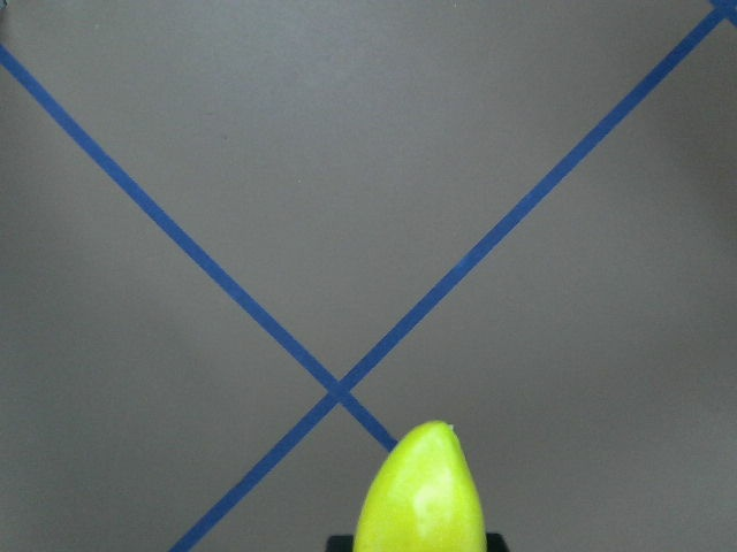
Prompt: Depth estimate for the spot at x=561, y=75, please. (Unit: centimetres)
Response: Estimated at 37.9cm.

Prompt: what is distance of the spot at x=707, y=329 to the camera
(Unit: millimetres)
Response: It's 368mm away.

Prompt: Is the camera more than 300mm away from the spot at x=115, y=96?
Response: yes

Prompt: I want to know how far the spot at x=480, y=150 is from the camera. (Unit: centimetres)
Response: Approximately 37.7cm.

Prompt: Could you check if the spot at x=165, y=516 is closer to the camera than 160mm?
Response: no

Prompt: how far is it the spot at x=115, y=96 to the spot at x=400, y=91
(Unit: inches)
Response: It's about 8.1in.

